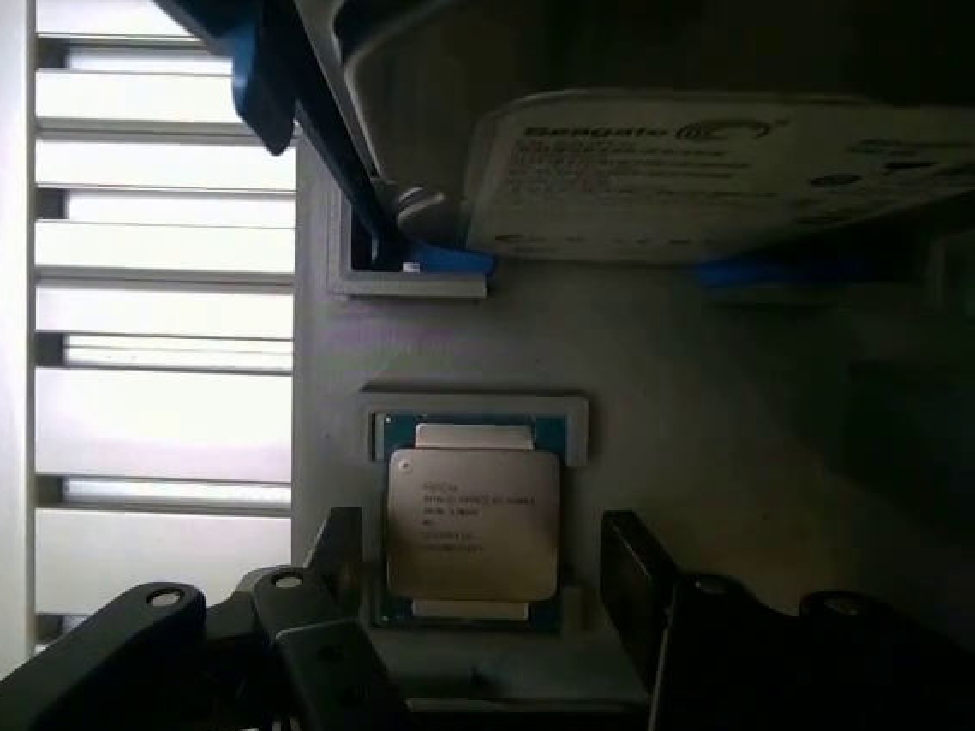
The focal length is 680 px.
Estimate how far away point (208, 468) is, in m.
0.19
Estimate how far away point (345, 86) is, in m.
0.06
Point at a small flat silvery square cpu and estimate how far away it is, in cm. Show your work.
Pixel: (473, 521)
Edge pixels: (386, 526), (559, 529)
Apparent size = √((559 - 386)² + (529 - 526)²) = 173 px
Real size ≈ 4.2 cm
Distance = focal length · real size / apparent size = 680 · 4.2 / 173 = 16.5 cm
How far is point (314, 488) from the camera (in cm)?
17.8
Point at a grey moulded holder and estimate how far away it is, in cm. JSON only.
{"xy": [573, 430], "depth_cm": 16.6}
